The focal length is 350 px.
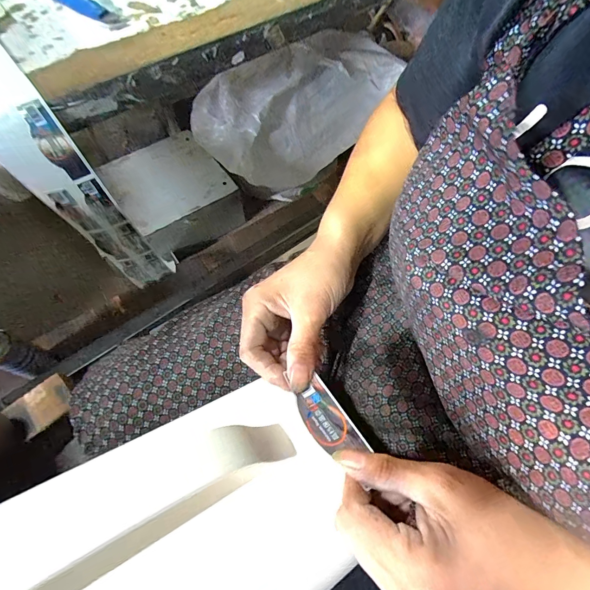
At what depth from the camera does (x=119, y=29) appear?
15.18 inches

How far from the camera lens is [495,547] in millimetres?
179

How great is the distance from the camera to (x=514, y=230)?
0.566ft

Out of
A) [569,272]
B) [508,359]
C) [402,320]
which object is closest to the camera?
[569,272]

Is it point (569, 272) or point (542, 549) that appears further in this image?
point (542, 549)

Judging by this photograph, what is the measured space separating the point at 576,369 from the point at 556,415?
26mm

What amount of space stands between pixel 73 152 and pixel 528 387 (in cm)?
47.9

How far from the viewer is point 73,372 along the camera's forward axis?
70.8 cm

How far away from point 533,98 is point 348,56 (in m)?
0.689

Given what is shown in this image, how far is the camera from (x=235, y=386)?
0.334 m

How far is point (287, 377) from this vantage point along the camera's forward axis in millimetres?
247

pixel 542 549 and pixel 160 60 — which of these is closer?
pixel 542 549

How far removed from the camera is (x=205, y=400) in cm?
32.6

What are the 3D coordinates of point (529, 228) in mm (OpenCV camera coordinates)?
(115, -33, 166)

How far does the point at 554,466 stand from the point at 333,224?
0.216 meters

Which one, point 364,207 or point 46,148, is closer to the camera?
point 364,207

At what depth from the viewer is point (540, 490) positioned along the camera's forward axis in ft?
0.616

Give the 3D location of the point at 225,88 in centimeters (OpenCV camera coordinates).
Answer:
(-13.8, -41.2, 68.1)

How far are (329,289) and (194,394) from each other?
168 mm

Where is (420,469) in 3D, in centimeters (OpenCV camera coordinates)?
(7.2, 9.9, 20.1)

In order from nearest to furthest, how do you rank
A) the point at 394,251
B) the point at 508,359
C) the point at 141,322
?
the point at 508,359
the point at 394,251
the point at 141,322

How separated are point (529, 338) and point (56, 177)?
47.3 centimetres

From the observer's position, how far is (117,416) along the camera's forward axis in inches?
12.42
